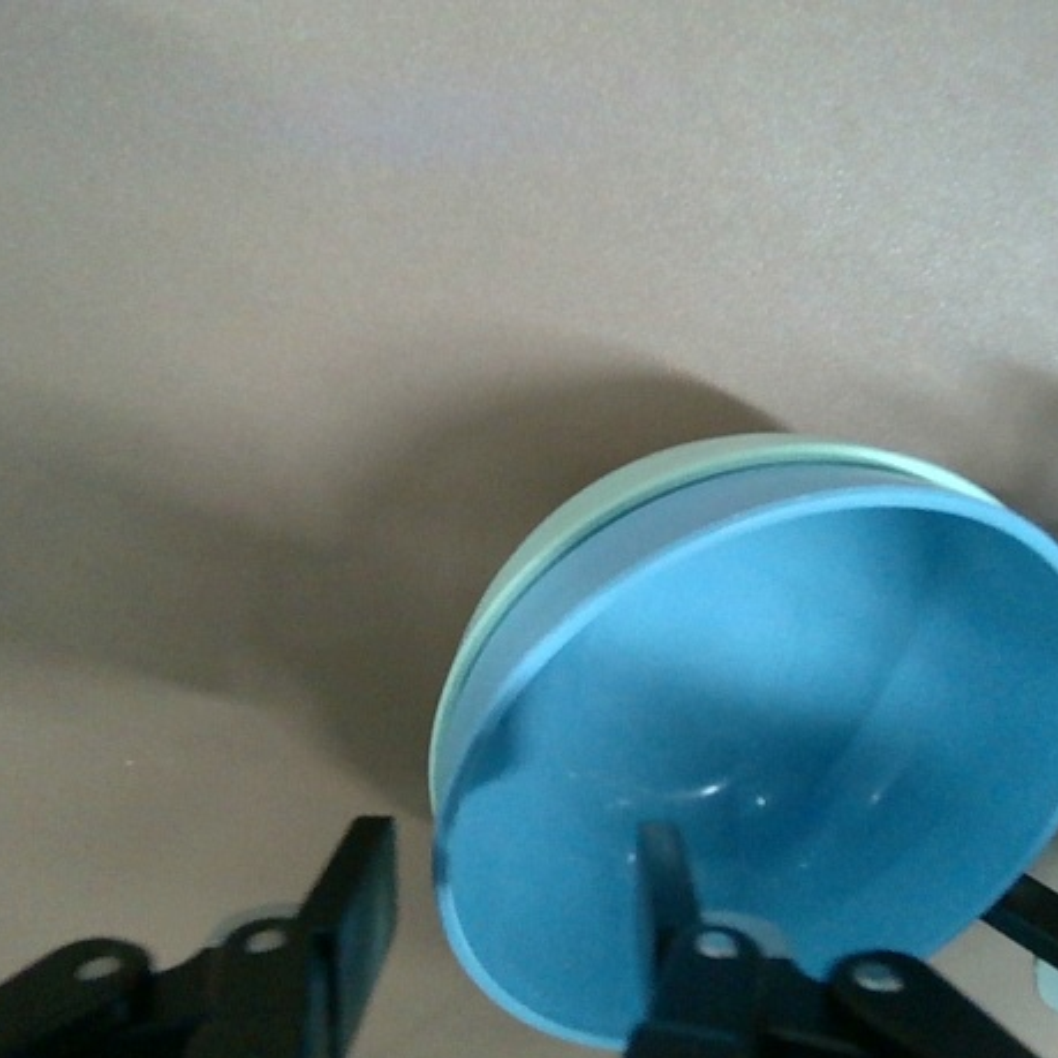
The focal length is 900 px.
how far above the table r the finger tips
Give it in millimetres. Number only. 73
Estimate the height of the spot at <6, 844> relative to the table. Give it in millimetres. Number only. 0
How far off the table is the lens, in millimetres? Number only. 196
